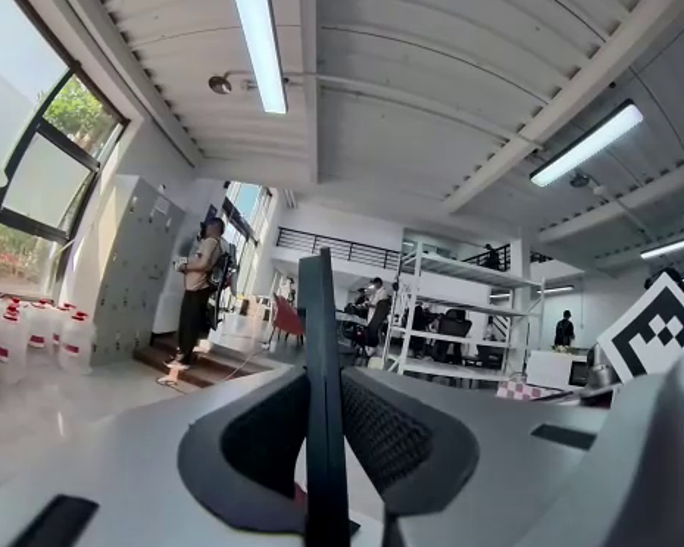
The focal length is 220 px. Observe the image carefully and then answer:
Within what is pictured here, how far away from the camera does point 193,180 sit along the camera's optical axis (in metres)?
2.86

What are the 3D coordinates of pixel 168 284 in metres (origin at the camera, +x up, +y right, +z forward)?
(-0.157, -2.099, 2.244)

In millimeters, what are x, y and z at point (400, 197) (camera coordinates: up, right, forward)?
(1074, 852, 3037)

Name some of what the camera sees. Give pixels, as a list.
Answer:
- handset (316, 413)

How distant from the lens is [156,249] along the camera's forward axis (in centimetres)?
196.0

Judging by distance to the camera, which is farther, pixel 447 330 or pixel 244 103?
pixel 447 330

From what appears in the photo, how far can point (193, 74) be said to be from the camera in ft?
4.56

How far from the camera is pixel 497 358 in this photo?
320.8 centimetres

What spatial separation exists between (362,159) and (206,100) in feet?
6.35

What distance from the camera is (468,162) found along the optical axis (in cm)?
218.9

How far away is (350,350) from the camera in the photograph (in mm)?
3868

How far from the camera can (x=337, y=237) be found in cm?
525.9

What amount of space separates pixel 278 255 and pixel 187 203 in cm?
246.6

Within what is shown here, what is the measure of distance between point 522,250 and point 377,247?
10.037 ft

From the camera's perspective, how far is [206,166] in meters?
2.85

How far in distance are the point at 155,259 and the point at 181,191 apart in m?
1.32

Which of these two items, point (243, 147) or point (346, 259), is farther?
point (346, 259)

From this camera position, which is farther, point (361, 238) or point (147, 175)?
point (361, 238)
